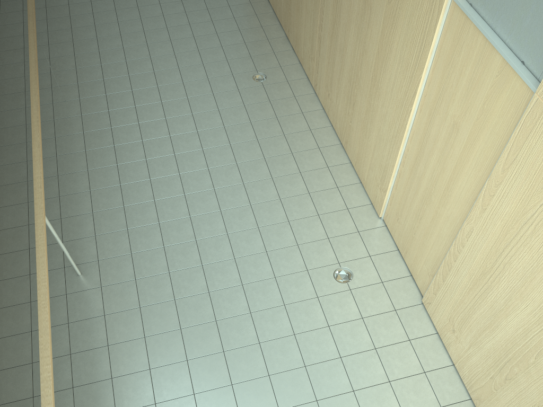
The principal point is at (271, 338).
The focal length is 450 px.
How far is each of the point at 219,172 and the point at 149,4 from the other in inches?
145

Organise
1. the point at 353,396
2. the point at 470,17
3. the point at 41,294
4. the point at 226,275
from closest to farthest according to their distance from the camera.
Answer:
the point at 470,17 → the point at 41,294 → the point at 353,396 → the point at 226,275

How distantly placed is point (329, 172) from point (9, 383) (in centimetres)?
380

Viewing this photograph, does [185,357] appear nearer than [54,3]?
Yes

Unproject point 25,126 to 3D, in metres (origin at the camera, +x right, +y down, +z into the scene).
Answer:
(-2.91, -2.51, 5.33)

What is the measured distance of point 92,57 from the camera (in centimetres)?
598

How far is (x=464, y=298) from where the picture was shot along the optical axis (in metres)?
3.48

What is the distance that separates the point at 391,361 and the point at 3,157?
4776 mm

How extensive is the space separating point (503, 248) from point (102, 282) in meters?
3.39

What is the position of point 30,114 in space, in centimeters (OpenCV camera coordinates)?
(-290, -269, 542)

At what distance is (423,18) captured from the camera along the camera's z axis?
3160 mm

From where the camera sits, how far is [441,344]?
3975mm

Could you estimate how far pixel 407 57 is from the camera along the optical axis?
11.4 feet

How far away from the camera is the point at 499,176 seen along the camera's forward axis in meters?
2.79

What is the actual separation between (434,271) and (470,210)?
0.75 m

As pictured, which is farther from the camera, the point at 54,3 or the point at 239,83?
the point at 54,3

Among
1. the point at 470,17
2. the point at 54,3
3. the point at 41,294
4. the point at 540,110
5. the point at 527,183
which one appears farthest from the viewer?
the point at 54,3

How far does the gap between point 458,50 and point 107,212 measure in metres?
3.47

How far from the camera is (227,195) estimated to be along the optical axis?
4811mm

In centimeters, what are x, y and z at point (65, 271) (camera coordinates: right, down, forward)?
(-198, -64, 434)

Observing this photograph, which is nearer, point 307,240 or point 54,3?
point 307,240

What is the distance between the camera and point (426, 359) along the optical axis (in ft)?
12.8

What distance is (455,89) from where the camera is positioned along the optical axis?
306 centimetres
